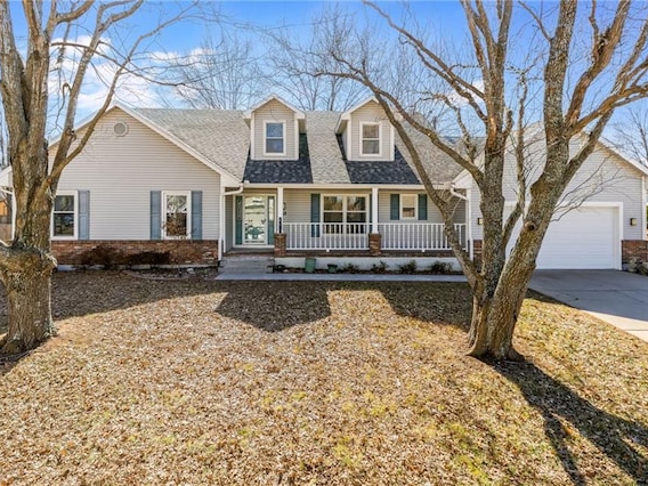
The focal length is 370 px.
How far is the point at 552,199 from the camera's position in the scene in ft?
15.3

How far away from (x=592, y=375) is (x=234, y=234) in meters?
12.0

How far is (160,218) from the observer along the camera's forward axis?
40.6ft

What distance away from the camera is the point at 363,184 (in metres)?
12.7

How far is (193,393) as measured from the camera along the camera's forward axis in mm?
4140

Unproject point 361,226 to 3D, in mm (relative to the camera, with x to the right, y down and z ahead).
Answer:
(1408, -633, 14079)

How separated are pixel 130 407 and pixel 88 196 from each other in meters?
10.6

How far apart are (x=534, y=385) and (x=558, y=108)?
11.3 ft

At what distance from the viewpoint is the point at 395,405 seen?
402 cm

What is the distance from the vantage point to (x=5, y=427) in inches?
136

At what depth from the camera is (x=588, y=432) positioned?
3741 millimetres

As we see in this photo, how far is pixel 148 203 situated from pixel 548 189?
11.6 metres

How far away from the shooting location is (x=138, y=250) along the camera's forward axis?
40.1 ft

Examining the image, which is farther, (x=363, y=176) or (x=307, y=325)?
(x=363, y=176)

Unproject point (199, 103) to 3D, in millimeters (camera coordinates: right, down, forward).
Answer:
(-3023, -3381, 8833)

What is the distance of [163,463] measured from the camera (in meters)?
3.04

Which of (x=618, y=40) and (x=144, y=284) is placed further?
(x=144, y=284)

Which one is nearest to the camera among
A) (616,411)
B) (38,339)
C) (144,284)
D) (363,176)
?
(616,411)

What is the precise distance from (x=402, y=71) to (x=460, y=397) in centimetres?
1061

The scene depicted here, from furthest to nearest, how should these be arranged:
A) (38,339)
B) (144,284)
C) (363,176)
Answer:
(363,176)
(144,284)
(38,339)

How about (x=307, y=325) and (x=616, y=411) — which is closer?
(x=616, y=411)

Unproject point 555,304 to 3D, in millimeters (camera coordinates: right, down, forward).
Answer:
(5073, 1340, 8224)

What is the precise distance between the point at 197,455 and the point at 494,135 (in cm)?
517
